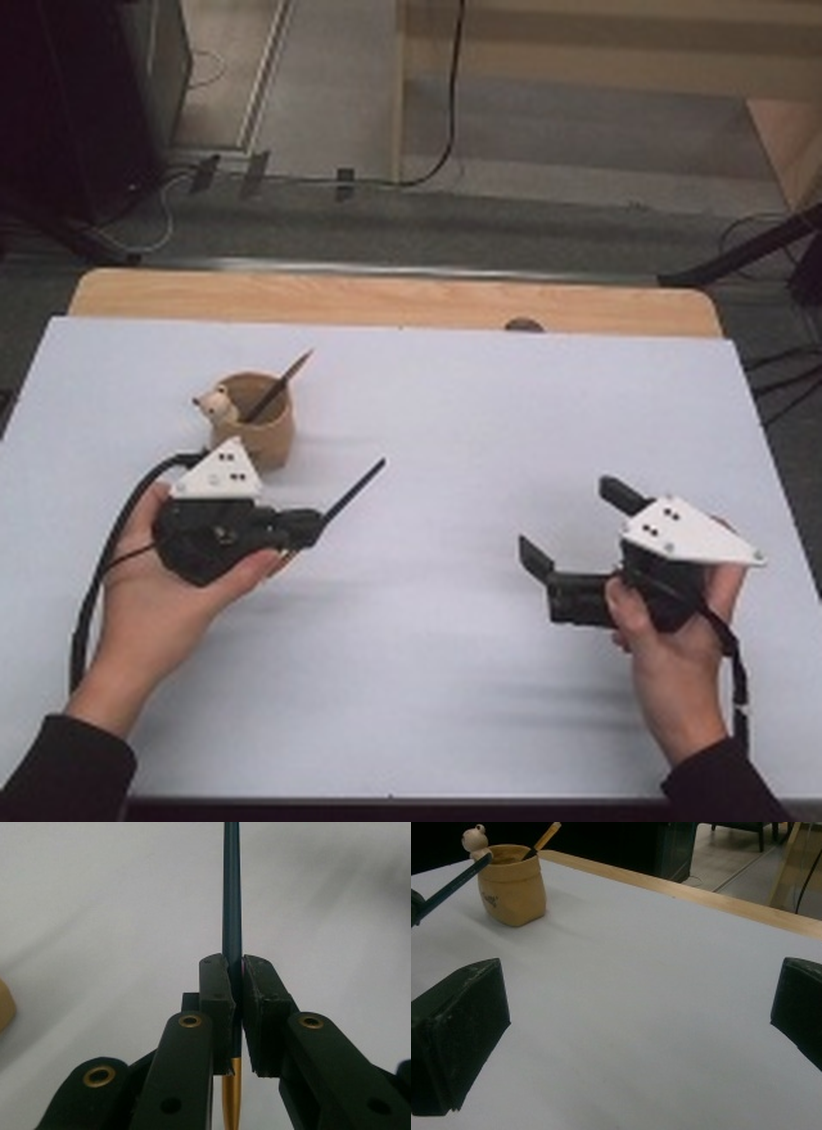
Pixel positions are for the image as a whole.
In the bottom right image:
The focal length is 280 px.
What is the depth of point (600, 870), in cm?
54.8
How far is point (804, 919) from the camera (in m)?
0.403
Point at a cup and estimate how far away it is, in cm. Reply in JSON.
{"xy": [511, 883], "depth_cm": 31.0}
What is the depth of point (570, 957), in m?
0.299
